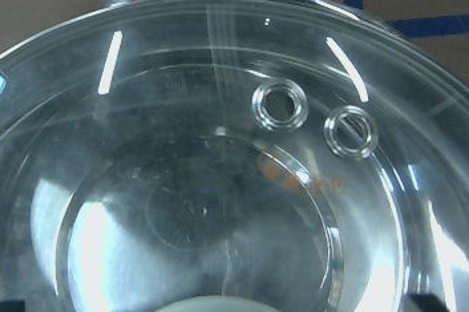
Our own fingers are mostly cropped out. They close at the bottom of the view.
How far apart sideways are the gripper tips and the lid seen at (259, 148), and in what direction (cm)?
right 3.1cm

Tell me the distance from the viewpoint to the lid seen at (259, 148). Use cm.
27.6cm

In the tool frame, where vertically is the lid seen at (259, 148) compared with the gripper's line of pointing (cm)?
up 1.8cm

